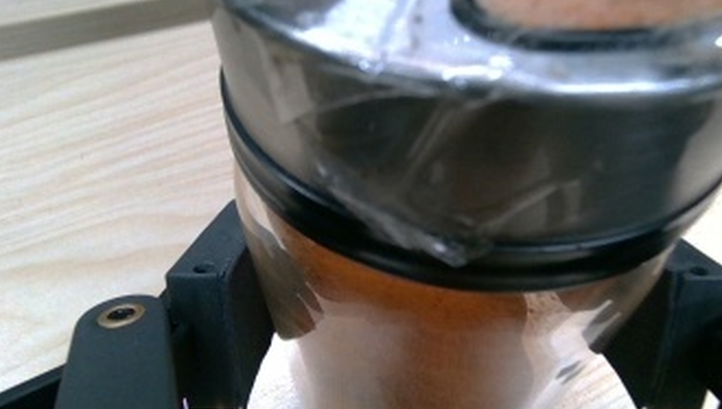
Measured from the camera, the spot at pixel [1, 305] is 6 in away.
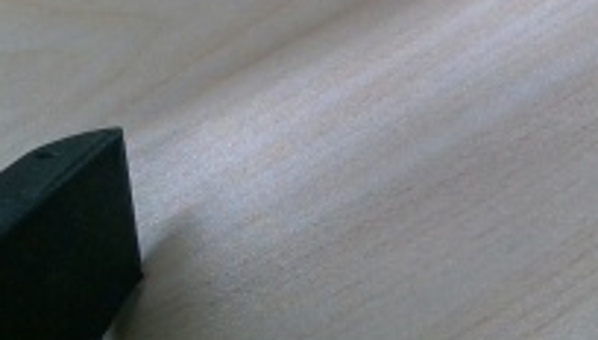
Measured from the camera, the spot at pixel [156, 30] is 7 in away.
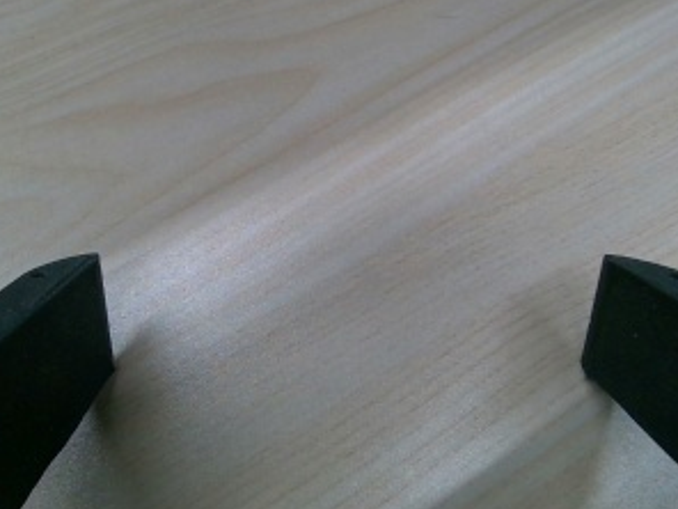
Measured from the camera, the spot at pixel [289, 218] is 6 in away.
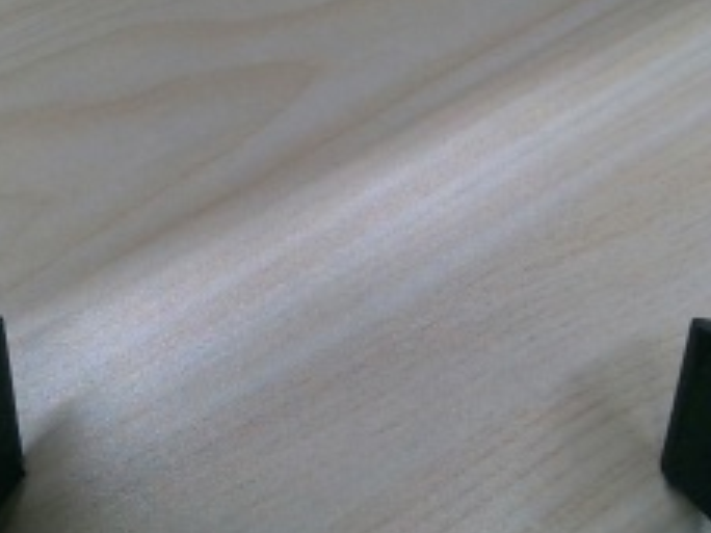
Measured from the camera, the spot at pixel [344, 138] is 7 in away.
